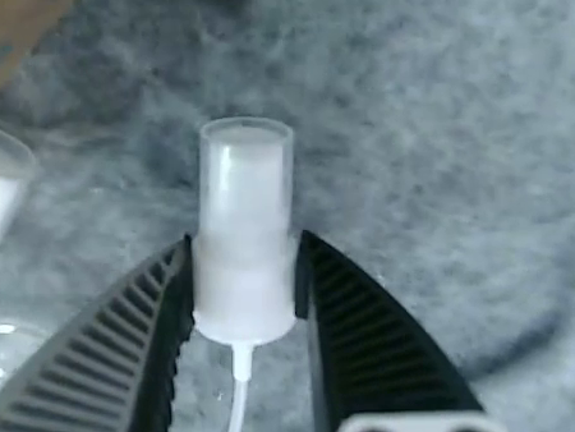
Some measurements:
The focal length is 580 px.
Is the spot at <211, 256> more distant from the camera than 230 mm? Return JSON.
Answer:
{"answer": false}
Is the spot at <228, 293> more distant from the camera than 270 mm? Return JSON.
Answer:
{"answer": false}
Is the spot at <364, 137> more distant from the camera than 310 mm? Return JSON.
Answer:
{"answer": false}
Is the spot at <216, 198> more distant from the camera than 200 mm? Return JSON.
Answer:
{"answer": false}
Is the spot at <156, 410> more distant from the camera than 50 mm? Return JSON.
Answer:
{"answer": true}
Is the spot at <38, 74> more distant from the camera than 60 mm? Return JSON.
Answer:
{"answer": true}
